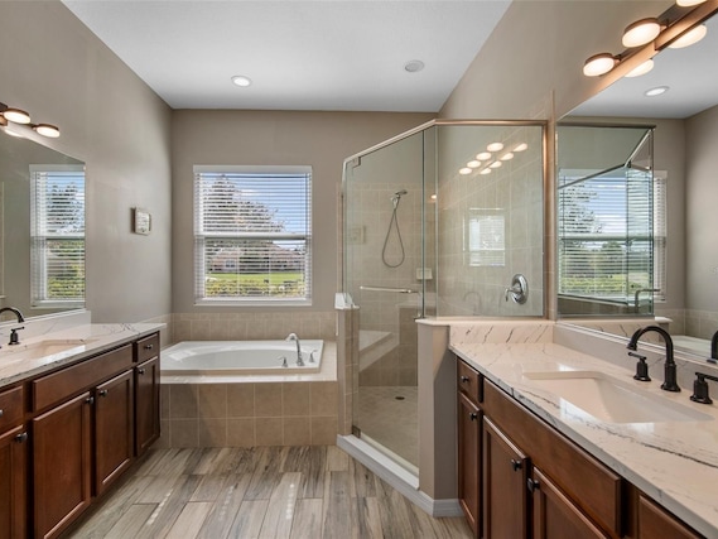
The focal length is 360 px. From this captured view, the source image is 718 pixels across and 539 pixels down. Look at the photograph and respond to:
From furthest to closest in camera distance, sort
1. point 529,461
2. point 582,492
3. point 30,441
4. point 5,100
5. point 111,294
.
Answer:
point 111,294
point 5,100
point 30,441
point 529,461
point 582,492

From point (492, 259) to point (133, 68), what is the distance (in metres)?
3.13

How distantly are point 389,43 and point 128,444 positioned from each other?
3.02m

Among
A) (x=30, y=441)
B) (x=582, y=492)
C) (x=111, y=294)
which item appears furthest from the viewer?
(x=111, y=294)

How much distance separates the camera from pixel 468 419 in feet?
5.30

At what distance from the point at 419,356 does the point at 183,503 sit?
1485 millimetres

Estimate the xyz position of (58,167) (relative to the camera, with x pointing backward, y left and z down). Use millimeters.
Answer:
(-2112, 1803, -613)

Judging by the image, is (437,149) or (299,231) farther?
(299,231)

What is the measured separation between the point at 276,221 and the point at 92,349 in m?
2.21

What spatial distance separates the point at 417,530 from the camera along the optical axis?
1707mm

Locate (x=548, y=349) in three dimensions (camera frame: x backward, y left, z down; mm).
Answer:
(-1701, -887, 373)

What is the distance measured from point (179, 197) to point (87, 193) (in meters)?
1.22

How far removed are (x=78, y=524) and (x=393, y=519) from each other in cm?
153

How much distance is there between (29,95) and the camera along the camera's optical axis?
1.95 metres

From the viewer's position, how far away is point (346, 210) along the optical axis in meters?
2.83

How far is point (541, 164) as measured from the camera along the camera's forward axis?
1926 millimetres

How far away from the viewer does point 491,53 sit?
8.05ft

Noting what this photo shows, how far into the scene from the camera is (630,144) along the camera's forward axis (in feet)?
4.55

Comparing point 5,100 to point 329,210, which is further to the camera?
point 329,210

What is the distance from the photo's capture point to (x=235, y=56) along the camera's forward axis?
8.66 ft

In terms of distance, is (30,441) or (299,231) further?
(299,231)

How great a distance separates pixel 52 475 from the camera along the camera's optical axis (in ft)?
4.75

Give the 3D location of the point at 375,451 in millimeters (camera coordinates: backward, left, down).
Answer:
(-2278, -102, 1154)
